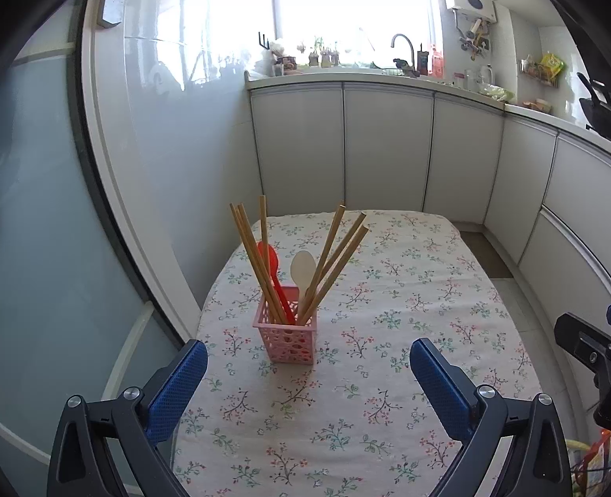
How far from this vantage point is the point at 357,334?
14.86 inches

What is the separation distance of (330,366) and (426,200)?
1.043 metres

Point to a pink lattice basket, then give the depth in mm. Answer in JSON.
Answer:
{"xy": [286, 337], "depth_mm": 298}

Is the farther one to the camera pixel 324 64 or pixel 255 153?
pixel 324 64

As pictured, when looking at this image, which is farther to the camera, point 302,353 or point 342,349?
point 342,349

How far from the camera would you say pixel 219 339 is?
14.81 inches

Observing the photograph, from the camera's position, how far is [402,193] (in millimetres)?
1102

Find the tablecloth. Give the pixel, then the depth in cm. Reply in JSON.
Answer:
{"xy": [387, 309], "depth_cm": 41.8}

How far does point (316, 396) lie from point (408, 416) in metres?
0.135

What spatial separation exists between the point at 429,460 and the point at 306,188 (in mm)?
1123

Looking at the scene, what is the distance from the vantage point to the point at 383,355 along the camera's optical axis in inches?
13.42

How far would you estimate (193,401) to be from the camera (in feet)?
0.925

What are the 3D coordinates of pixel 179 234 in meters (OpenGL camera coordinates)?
(-0.310, 0.039, -0.545)

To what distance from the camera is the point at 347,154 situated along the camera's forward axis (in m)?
1.034

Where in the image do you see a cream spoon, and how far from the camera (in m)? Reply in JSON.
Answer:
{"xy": [302, 270], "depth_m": 0.323}

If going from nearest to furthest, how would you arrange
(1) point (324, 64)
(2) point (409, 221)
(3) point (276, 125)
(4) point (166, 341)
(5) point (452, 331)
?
(4) point (166, 341) → (5) point (452, 331) → (2) point (409, 221) → (3) point (276, 125) → (1) point (324, 64)

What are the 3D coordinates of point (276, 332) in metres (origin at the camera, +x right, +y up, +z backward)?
(-0.037, -0.106, -0.294)

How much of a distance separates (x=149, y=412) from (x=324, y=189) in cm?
115.0

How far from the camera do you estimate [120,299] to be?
24.0 cm

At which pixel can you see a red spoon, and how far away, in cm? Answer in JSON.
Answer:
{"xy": [272, 262], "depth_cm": 33.0}

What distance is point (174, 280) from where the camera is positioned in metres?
0.340
